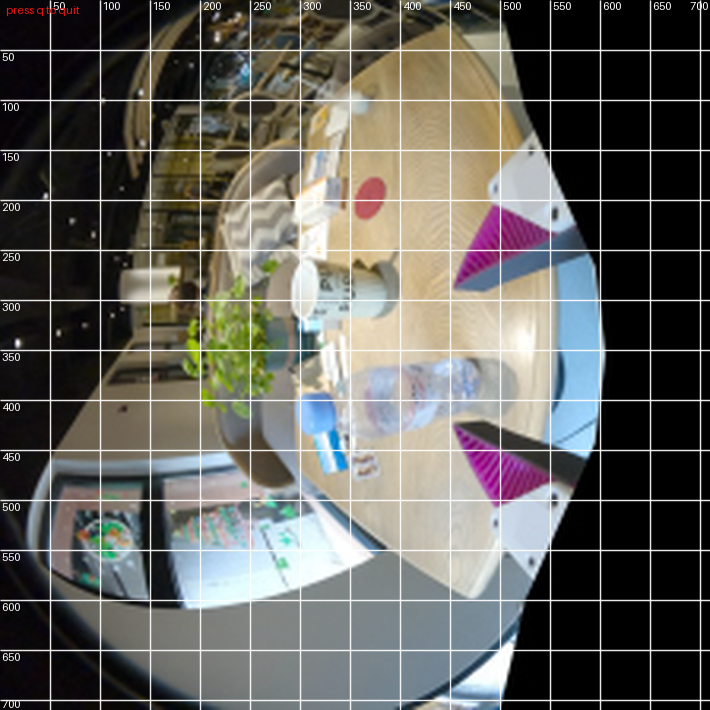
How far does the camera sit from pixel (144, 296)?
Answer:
I'd say 154.5 inches.
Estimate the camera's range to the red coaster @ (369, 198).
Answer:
Approximately 18.1 inches.
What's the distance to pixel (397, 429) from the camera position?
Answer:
About 9.1 inches from the camera.
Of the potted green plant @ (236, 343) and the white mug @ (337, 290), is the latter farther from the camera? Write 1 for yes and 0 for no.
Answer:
0
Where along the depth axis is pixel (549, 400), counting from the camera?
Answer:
About 9.4 inches from the camera.
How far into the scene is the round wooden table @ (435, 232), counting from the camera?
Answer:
Depth: 13.7 inches.
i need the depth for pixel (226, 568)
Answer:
I'd say 32.6 inches.
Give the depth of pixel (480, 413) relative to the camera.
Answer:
12.1 inches, roughly.
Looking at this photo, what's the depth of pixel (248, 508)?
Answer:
Maybe 51.9 inches.
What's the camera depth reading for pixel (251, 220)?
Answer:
The depth is 49.3 inches.
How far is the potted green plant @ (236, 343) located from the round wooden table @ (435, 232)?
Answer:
Around 17.2 inches.
